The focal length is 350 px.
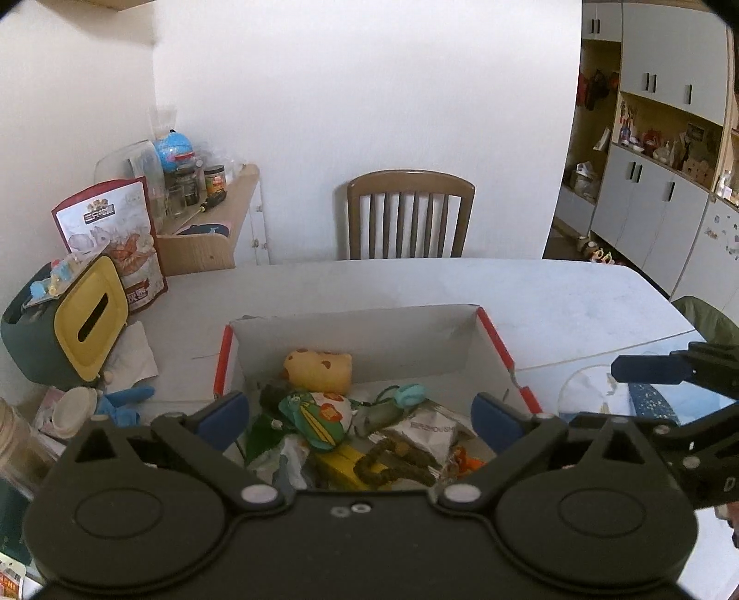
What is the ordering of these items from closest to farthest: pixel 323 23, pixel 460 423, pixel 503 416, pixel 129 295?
pixel 503 416, pixel 460 423, pixel 129 295, pixel 323 23

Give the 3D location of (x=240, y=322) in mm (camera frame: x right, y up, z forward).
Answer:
(-126, -8, 341)

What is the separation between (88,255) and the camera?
37.2 centimetres

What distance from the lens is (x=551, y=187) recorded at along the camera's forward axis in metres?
1.30

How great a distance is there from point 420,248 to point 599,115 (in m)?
2.54

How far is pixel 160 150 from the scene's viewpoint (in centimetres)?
83.9

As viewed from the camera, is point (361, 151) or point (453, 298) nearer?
point (453, 298)

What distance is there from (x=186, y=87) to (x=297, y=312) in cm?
95.0

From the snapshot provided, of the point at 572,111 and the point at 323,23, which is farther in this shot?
the point at 572,111

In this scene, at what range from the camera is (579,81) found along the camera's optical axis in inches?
81.47

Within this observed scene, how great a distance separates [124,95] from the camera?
636 mm

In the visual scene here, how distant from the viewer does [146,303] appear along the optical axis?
522 millimetres

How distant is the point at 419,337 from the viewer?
389mm

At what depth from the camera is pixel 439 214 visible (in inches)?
48.16

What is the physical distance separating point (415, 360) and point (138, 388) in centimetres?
35.7

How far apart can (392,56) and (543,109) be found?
0.65 meters

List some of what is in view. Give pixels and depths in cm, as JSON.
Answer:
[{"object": "wooden chair", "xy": [410, 183], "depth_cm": 109.6}, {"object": "yellow-faced tissue box", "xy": [69, 330], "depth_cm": 31.7}, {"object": "snack bag", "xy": [113, 240], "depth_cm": 43.6}, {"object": "white table", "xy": [545, 295], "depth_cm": 58.6}, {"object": "globe", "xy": [172, 147], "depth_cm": 85.4}]

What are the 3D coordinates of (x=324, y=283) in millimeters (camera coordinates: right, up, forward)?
(-67, 54, 594)
